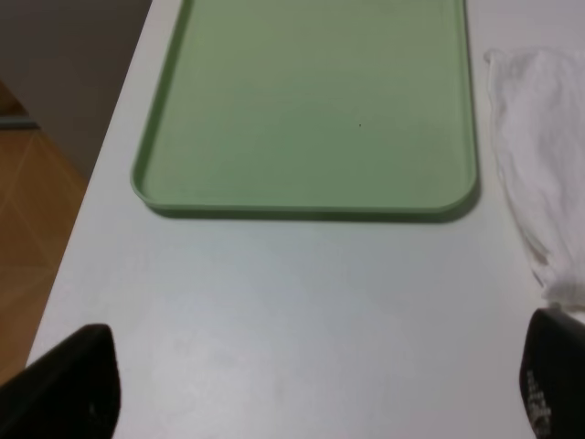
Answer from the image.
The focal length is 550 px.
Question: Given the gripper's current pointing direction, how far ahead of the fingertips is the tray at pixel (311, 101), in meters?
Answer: 0.35 meters.

